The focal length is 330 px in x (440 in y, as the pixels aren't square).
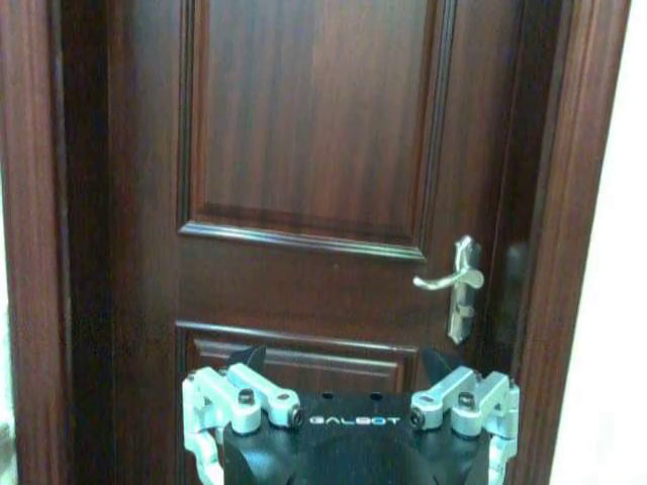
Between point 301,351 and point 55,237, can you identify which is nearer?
point 55,237

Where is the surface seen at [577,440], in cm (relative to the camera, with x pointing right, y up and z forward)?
(40.6, -23.8, 53.5)

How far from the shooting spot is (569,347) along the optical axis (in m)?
0.488

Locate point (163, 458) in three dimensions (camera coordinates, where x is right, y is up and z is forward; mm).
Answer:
(-325, -314, 645)

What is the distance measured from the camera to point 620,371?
0.522 m

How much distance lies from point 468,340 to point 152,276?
0.586 metres

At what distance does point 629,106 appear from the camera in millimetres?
475

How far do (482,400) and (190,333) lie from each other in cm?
57.2

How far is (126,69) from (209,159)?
0.171 m

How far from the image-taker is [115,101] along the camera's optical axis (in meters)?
0.556

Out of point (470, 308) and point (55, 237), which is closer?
point (55, 237)

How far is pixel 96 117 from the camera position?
531 mm

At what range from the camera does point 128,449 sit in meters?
0.638

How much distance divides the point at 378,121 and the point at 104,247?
501 mm

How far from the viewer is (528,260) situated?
50.3cm

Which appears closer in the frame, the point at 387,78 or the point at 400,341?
the point at 387,78

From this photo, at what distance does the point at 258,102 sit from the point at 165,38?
0.556ft

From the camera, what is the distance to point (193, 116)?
1.861 feet

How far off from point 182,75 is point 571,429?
779 millimetres

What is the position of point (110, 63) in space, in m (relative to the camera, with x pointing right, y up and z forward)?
(-0.362, 0.228, 0.547)

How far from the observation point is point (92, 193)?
53.5 centimetres
